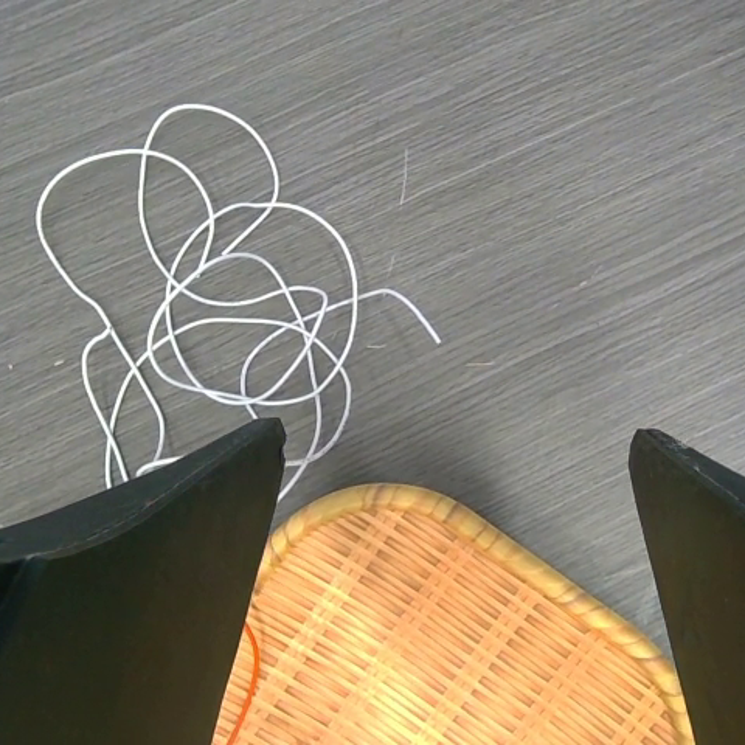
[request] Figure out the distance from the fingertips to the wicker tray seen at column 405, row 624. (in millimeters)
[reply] The wicker tray seen at column 405, row 624 is 132 mm away.
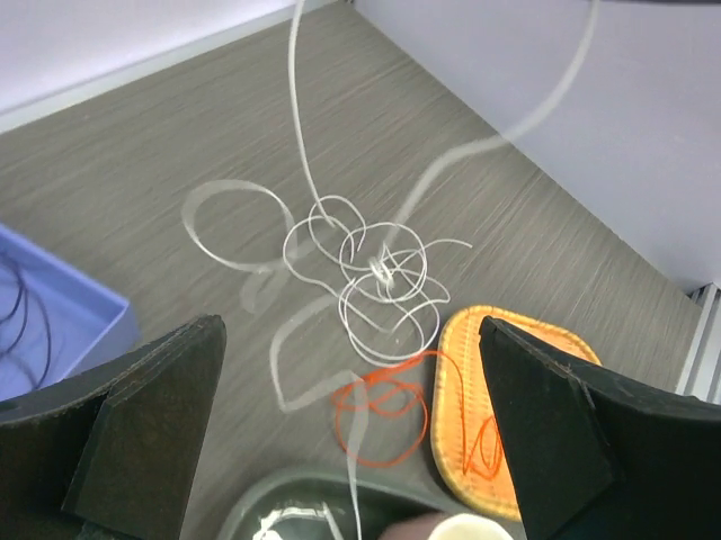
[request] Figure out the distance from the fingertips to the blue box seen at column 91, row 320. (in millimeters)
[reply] The blue box seen at column 91, row 320 is 308 mm away.
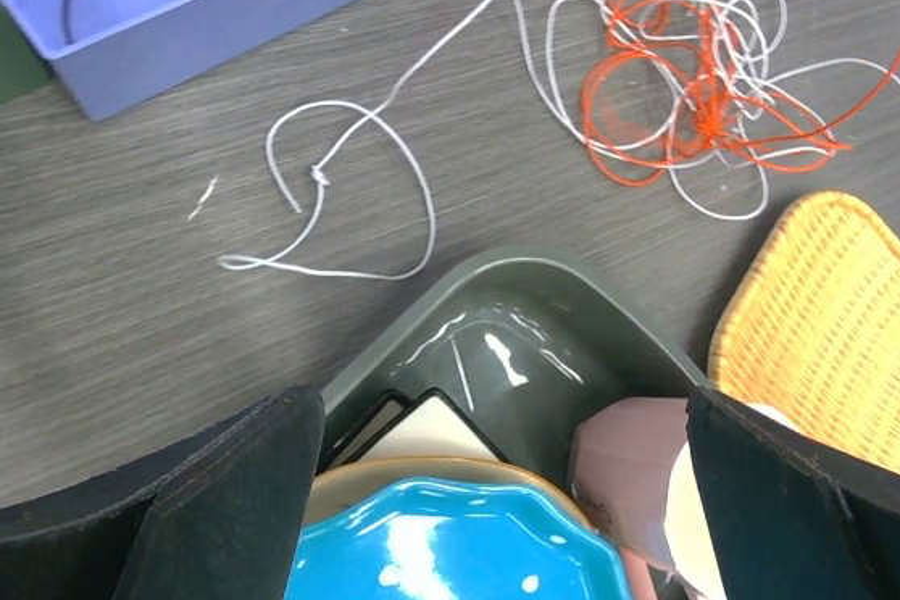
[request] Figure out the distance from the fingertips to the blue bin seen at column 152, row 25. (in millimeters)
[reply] The blue bin seen at column 152, row 25 is 199 mm away.
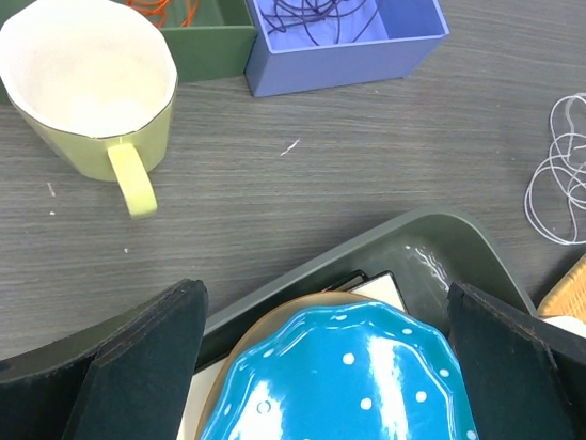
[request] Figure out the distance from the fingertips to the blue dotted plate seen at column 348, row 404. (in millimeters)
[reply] The blue dotted plate seen at column 348, row 404 is 161 mm away.
